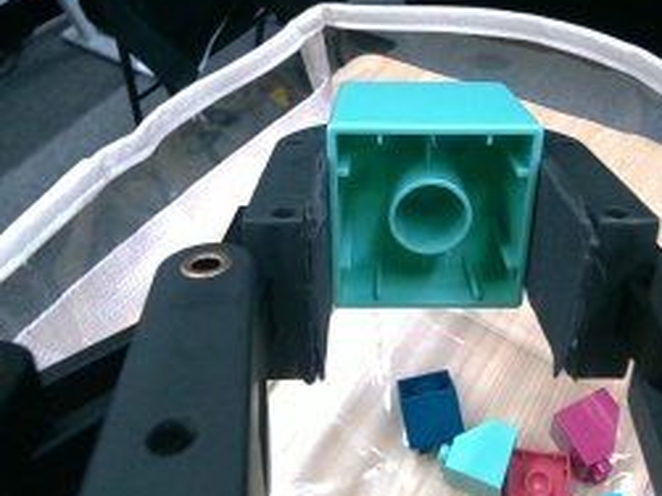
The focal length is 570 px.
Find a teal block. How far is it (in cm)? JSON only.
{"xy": [473, 457], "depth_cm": 28.7}
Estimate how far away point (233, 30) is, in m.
1.078
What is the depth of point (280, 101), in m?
0.259
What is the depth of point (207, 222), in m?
0.258
